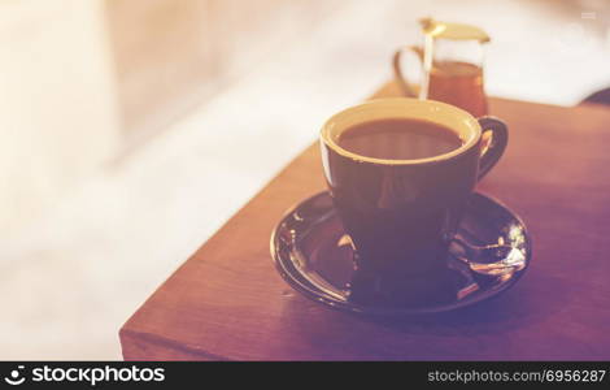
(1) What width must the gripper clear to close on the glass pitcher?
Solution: 2.9 in
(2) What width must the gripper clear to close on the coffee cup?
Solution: 3.0 in
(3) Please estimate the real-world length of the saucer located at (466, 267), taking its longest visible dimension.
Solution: 5.8 in
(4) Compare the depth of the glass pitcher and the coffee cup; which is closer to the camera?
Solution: the coffee cup
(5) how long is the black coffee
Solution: 2.7 in
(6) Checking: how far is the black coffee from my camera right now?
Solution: 23.5 in
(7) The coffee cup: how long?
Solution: 4.3 in
